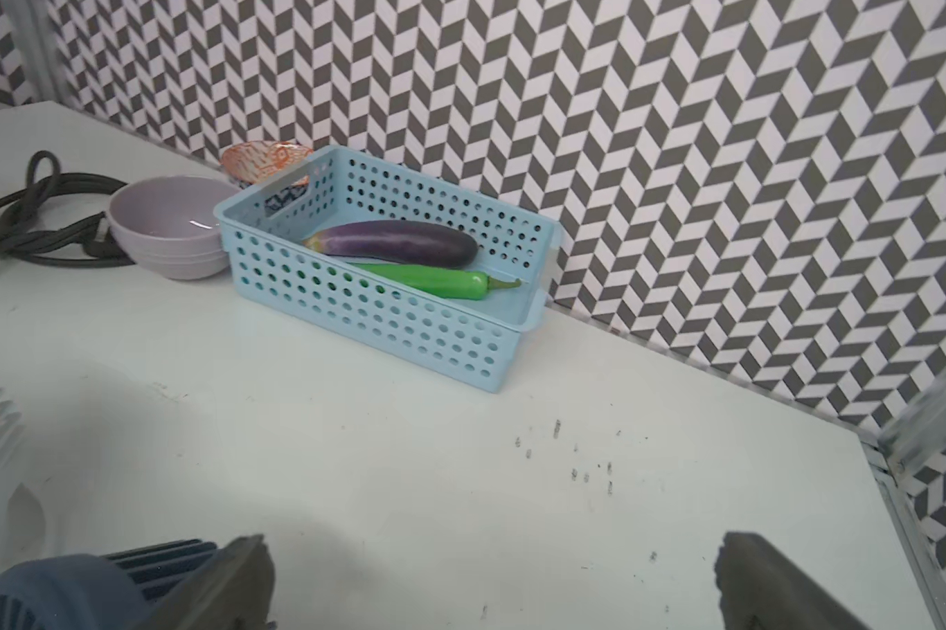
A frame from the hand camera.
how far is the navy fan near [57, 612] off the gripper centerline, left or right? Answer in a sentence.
The lateral move that lines the hand up with the navy fan near [57, 612] is 4.8 in to the left.

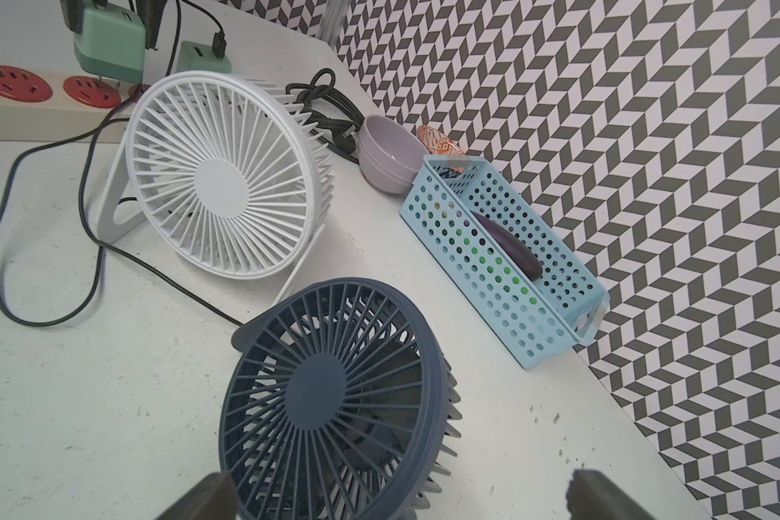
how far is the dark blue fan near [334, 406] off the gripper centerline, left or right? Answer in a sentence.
The lateral move that lines the hand up with the dark blue fan near [334, 406] is 1.0 in to the left.

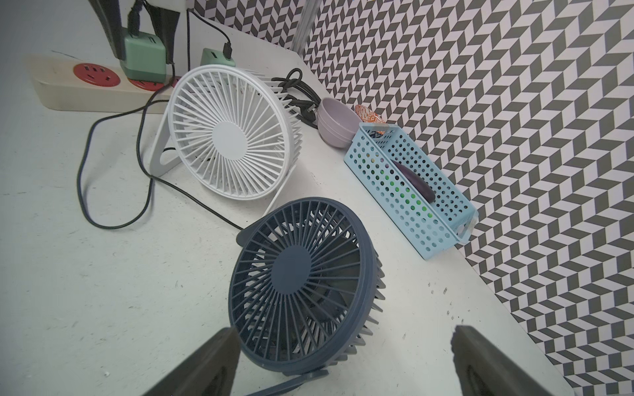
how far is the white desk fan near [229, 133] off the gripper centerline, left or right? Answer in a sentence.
The lateral move that lines the hand up with the white desk fan near [229, 133] is 4.3 in to the left.

